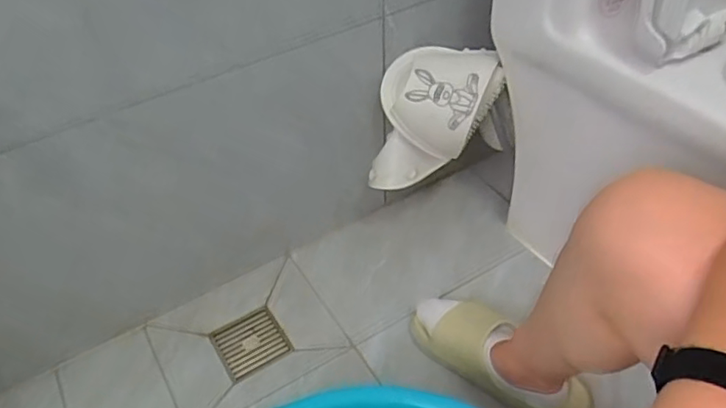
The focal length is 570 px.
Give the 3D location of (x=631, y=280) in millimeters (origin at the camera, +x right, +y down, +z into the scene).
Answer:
(184, 53, 398)

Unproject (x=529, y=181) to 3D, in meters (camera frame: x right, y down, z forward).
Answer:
(0.253, -0.035, 0.884)

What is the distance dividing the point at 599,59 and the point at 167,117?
52.5cm

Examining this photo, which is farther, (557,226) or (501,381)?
(557,226)

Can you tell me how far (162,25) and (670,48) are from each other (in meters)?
0.563

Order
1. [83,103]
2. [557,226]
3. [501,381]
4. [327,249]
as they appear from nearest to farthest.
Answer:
1. [83,103]
2. [501,381]
3. [557,226]
4. [327,249]

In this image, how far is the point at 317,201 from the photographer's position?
93.9cm

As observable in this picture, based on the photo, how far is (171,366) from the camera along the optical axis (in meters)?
0.843

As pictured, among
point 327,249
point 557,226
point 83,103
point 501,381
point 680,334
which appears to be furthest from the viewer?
point 327,249

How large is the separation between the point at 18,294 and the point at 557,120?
0.747 m

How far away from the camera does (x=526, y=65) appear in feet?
2.537

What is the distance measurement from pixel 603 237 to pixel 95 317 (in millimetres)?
724

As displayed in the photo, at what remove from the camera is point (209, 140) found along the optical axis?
2.534 feet

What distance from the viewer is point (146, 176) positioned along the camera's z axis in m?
0.751

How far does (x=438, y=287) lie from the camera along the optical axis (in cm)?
94.8

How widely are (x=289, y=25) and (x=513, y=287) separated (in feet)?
1.719

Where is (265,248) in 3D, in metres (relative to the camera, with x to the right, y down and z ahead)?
(-0.163, 0.073, 0.949)

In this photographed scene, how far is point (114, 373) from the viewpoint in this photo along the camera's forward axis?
83.2cm

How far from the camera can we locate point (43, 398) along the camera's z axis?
81.3 cm

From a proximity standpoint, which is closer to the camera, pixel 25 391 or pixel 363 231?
pixel 25 391

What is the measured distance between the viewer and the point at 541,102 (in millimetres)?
773

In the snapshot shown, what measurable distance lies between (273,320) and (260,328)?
0.023 metres

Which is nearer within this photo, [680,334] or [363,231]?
[680,334]
